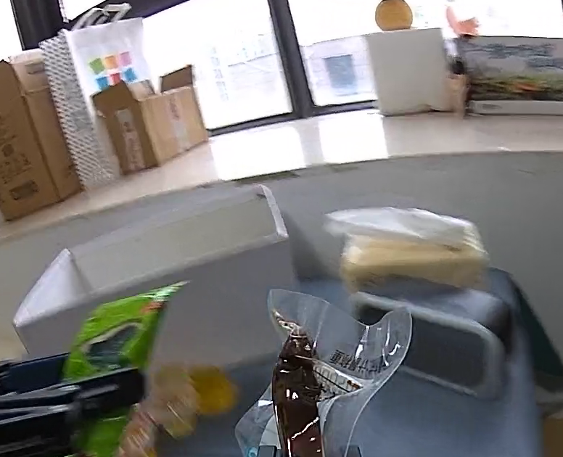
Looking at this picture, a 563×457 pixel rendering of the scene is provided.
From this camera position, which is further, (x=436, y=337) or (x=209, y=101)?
(x=209, y=101)

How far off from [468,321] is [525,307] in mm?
320

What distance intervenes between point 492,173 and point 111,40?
3.108 ft

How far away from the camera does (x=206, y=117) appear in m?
1.236

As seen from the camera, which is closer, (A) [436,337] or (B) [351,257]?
(A) [436,337]

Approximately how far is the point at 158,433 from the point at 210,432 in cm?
5.2

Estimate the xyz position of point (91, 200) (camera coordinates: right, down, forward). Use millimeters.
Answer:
(-373, -71, 830)

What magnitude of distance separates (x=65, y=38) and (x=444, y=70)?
811 mm

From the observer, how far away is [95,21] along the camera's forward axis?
38.81 inches

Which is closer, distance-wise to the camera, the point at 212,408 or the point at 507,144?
the point at 212,408

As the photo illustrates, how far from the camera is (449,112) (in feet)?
2.746

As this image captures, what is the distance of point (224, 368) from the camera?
0.429 metres

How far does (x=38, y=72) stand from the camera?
907mm

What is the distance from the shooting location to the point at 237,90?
1.186 metres

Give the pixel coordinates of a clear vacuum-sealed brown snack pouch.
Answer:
(304, 423)

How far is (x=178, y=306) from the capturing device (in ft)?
1.320

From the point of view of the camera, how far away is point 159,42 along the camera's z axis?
1.175 metres

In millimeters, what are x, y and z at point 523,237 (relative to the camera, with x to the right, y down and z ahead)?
(316, -3, 530)
